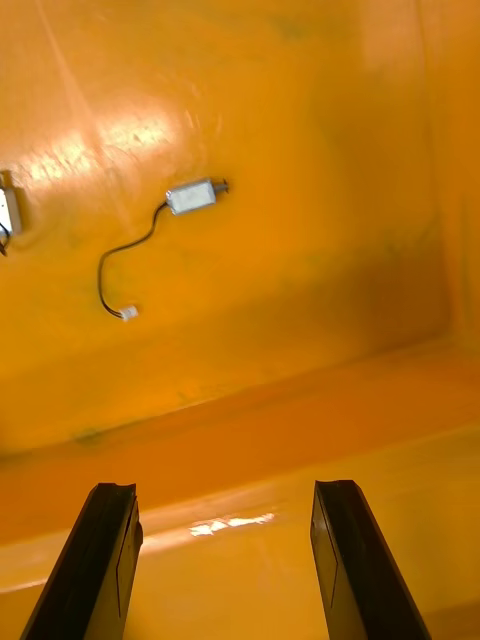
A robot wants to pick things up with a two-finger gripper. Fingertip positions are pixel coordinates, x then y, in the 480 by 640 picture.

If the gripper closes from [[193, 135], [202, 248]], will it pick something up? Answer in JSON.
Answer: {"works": true}

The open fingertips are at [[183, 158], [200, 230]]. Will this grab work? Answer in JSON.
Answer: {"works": true}

